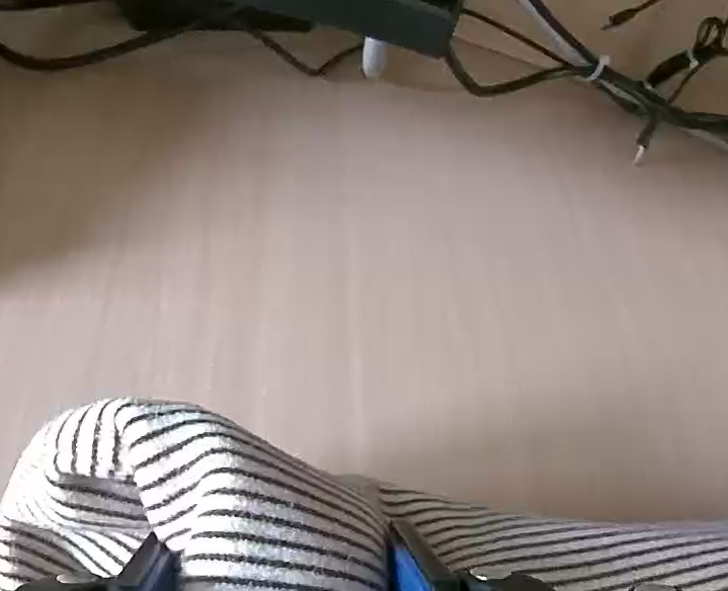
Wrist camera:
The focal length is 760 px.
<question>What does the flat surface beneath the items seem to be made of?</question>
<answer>Wood or wood-look laminate</answer>
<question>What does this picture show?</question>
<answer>A white cloth with dark stripes lies between the gripper's fingers on a pale wood-grain surface, with a tangle of dark cables along the far edge.</answer>
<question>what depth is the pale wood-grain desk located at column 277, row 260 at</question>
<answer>29.6 cm</answer>
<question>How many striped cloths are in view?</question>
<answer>One</answer>
